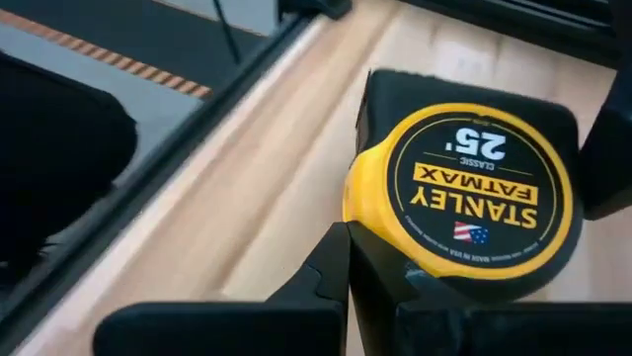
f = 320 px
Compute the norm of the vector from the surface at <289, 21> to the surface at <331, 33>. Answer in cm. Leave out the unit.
3.3
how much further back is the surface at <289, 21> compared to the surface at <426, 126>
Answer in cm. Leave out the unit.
14.6
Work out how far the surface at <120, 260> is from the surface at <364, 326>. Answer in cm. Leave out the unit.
10.4
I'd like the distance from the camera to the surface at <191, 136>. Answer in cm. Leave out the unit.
17.3
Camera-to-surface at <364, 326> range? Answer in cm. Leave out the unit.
8.2
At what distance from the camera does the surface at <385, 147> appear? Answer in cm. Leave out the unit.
9.5
